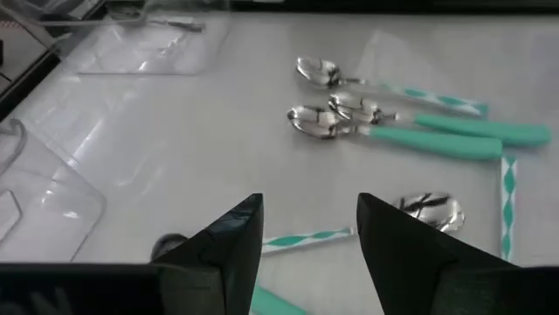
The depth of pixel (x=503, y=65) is 30.5cm.
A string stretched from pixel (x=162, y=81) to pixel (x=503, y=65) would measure 40.7cm.
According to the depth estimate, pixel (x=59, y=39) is 42.3cm from the camera.
